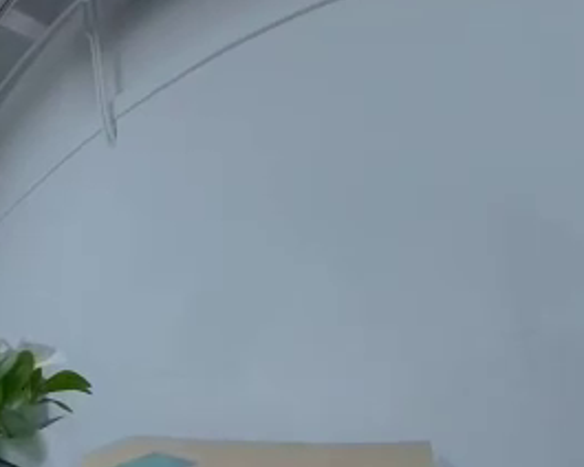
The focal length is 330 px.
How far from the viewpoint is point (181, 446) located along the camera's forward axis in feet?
2.648

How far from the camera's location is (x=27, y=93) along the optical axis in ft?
6.059

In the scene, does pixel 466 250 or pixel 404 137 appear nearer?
pixel 466 250

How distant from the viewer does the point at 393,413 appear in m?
0.755

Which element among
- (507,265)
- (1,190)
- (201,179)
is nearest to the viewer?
(507,265)

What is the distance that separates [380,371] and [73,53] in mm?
2208

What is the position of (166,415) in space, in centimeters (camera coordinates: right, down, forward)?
(-43.2, 61.8, 98.2)

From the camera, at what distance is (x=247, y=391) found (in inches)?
35.65

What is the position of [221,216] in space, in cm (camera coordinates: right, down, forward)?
(-22.1, -5.8, 108.2)

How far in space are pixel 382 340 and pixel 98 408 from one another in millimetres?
1173

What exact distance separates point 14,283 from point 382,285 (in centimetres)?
193.5

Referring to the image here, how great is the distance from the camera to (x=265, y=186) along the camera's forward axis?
1052 millimetres

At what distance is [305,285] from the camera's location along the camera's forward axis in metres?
0.930

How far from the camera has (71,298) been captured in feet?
4.244

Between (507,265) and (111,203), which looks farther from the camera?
(111,203)

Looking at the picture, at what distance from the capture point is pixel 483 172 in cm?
84.7

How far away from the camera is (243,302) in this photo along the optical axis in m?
0.983

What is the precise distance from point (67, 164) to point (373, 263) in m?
1.514

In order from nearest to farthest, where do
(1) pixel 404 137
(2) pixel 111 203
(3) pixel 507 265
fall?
(3) pixel 507 265, (1) pixel 404 137, (2) pixel 111 203

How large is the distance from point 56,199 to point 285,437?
155.8 cm

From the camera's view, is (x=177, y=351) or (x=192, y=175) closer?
(x=177, y=351)

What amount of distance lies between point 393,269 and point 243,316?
44.3cm

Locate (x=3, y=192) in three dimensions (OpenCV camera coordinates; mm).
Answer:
(-1822, -410, 1774)
